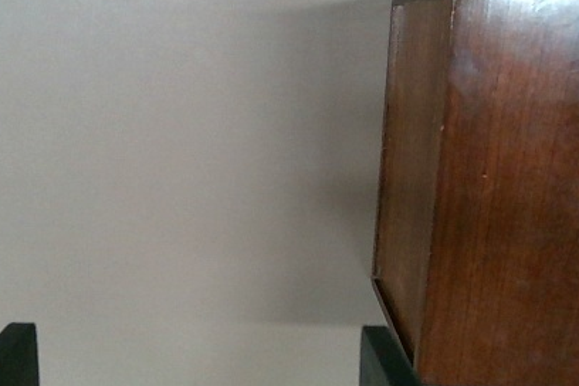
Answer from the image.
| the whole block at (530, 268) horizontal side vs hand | right |
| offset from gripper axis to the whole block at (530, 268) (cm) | 25 right / 6 down |
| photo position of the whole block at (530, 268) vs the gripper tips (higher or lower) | higher |
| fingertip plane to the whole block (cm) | 28 |
